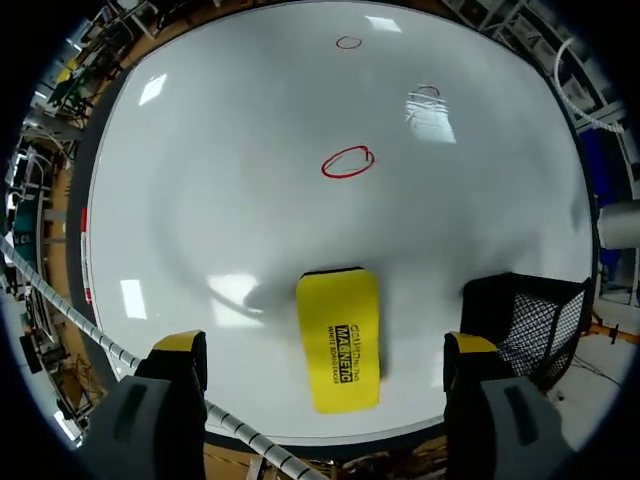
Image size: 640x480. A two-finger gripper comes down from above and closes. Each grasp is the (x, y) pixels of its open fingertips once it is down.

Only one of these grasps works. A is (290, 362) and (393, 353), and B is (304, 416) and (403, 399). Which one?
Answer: A

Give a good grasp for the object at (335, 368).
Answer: [[292, 346], [387, 336]]

